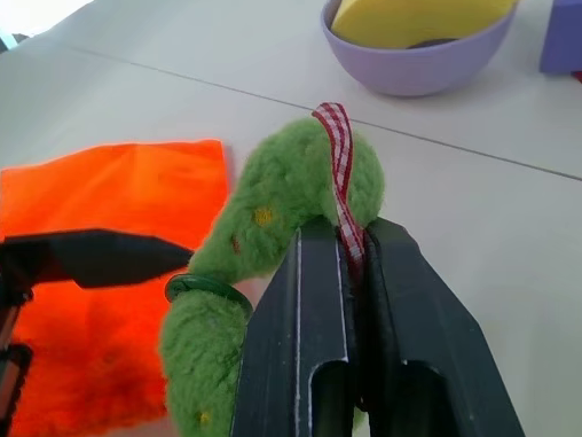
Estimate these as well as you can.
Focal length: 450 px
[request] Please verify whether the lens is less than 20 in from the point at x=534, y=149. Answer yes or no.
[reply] yes
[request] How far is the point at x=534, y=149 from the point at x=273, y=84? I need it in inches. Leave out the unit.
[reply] 9
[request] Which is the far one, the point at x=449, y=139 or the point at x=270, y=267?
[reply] point at x=449, y=139
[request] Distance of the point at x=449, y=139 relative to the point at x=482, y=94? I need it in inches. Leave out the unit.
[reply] 2
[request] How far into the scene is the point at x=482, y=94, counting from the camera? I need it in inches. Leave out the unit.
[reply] 12
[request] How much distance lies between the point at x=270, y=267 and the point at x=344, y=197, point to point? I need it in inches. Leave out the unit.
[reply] 1
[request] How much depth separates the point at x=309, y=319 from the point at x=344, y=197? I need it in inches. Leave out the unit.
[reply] 1
